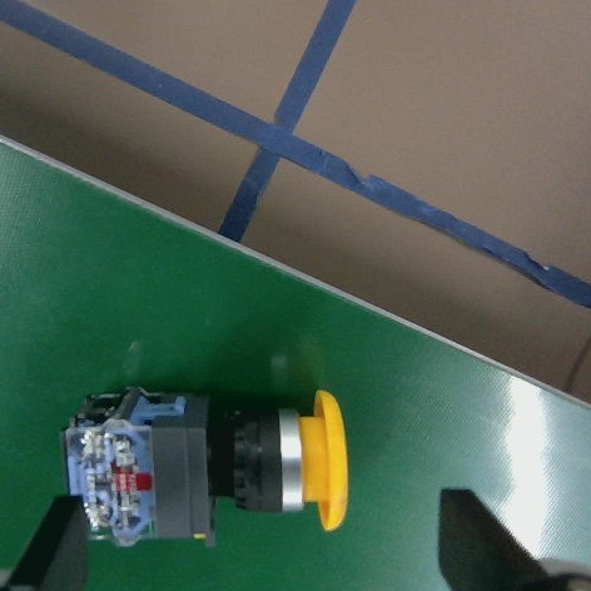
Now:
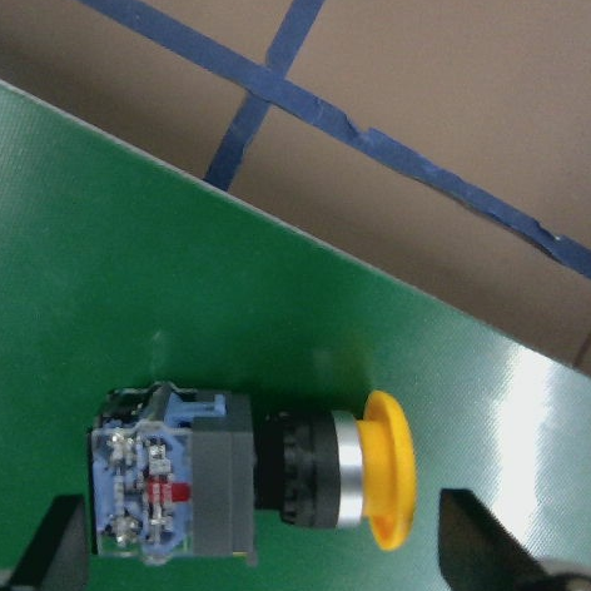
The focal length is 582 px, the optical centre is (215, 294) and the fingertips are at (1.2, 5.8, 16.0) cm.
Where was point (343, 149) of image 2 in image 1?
[346, 194]
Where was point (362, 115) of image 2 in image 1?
[363, 164]
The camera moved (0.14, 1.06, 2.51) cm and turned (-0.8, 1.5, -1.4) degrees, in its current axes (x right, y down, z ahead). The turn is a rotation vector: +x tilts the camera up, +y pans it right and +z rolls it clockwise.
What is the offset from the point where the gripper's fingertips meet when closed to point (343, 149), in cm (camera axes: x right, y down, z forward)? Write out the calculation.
Match in image 1: (346, 194)
Lens distortion: small
Corrected for the turn = (346, 194) rotated by (0.8, -1.5, 1.4) degrees = (333, 189)
Disparity in y = 189 - 149 = 40 px
Pixels from centre = 189 - 294 = -105 px
Depth = (focal length * move down - pixels from centre * move ahead) / disparity = (582 * 1.06 - (-105) * 2.51) / 40 = (616.92 - (-263.55)) / 40 = 880.47 / 40 = 22.0 cm
Right of the camera = (x - centre x) * depth / focal length = (343 - 215) * 22.0 / 582 = 4.8 cm
Down from the camera = (y - centre y) * depth / focal length = (149 - 294) * 22.0 / 582 = -5.5 cm
From the fingertips = (right, down, depth) - fingertips = (4.8, -5.5, 22.0) - (1.2, 5.8, 16.0) = (3.6, -11.3, 6.0) cm
Is that point where the fingertips would close? no
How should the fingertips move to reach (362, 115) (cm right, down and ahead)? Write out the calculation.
Match in image 1: (363, 164)
Lens distortion: small
Corrected for the turn = (363, 164) rotated by (0.8, -1.5, 1.4) degrees = (351, 160)
Disparity in y = 160 - 115 = 45 px
Pixels from centre = 160 - 294 = -134 px
Depth = (focal length * move down - pixels from centre * move ahead) / disparity = (582 * 1.06 - (-134) * 2.51) / 45 = (616.92 - (-336.34)) / 45 = 953.26 / 45 = 21.2 cm
Right of the camera = (x - centre x) * depth / focal length = (362 - 215) * 21.2 / 582 = 5.4 cm
Down from the camera = (y - centre y) * depth / focal length = (115 - 294) * 21.2 / 582 = -6.5 cm
From the fingertips = (right, down, depth) - fingertips = (5.4, -6.5, 21.2) - (1.2, 5.8, 16.0) = (4.2, -12.3, 5.2) cm
Is that point where the fingertips would close? no
